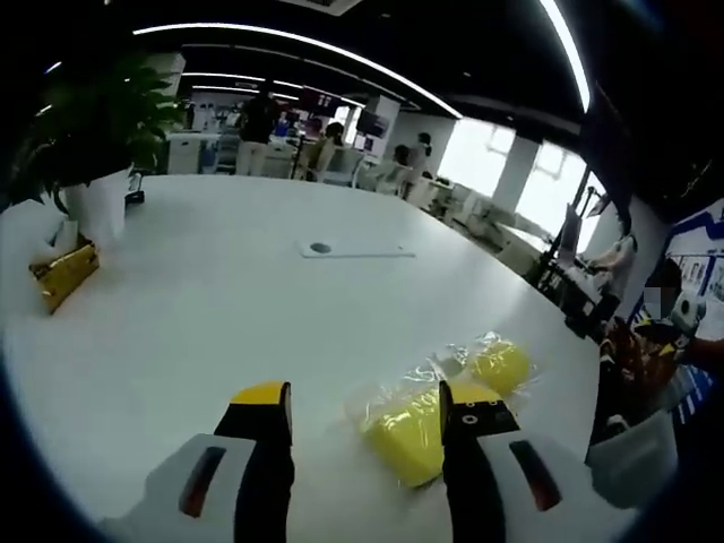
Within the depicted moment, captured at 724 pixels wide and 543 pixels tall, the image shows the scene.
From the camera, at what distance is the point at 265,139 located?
2206 millimetres

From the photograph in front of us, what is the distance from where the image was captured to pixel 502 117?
3.727 meters

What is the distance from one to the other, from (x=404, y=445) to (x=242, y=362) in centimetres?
16.7

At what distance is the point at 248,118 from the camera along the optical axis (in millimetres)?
1942

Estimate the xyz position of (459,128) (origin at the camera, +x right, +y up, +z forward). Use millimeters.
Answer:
(2347, 3610, 4930)

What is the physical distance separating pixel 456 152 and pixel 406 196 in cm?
264.4

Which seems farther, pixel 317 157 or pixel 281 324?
pixel 317 157

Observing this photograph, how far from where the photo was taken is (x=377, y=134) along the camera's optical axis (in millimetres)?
3350

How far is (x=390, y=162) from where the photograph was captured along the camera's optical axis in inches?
110.08

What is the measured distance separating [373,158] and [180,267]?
362.1 cm

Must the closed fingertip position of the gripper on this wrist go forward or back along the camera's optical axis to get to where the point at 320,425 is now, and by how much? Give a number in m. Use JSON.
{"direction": "forward", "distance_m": 0.052}

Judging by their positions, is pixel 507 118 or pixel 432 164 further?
pixel 432 164

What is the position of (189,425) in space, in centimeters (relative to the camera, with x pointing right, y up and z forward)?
(-14.6, -12.7, 12.4)

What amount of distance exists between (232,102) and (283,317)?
6.277m

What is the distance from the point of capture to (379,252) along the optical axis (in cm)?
52.5

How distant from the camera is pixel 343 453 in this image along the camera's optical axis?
0.159 meters

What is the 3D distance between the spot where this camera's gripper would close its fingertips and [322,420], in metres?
0.106

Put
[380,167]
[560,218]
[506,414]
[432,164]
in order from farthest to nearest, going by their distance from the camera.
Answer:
[432,164], [560,218], [380,167], [506,414]

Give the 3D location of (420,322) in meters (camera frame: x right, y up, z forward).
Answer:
(0.081, -0.078, 0.353)

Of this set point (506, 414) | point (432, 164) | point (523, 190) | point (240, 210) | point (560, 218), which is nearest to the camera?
point (506, 414)

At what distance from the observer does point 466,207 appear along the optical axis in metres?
4.945

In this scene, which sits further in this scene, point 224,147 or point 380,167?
point 380,167

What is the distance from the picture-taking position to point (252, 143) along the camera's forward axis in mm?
2099

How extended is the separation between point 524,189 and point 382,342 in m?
5.202

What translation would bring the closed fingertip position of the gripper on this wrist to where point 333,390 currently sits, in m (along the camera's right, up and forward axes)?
(-0.030, -0.066, 0.089)

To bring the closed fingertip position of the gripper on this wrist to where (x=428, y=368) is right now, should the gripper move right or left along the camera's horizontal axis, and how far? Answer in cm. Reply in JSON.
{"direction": "right", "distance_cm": 7.9}

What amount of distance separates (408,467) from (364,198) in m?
0.934
